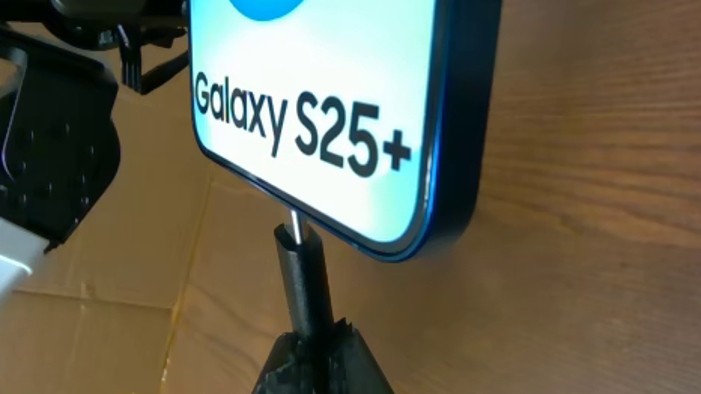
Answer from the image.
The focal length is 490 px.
What is the distance between pixel (625,333) and pixel (62,286), measured point to point? Use millimetres. Answer in JSON.
Answer:
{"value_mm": 877}
From the camera's point of view, how much farther is pixel (136,178) than pixel (41,11)? Use millimetres. Answer in JSON.
Answer:
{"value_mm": 775}
Tell me how far it is between pixel (41,11) and pixel (619,176). Use millimetres. Answer in JSON.
Answer:
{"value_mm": 343}
How far is pixel (51,170) from me, looking through this camera? Use millimetres. Answer in JSON.
Answer:
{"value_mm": 192}
how far away is pixel (136,178) from pixel (51,170)
Use millimetres. Answer in JSON.
Answer:
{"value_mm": 762}
how far away is pixel (62,286) from the camera in this shot
Use millimetres. Answer in JSON.
Answer:
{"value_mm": 846}
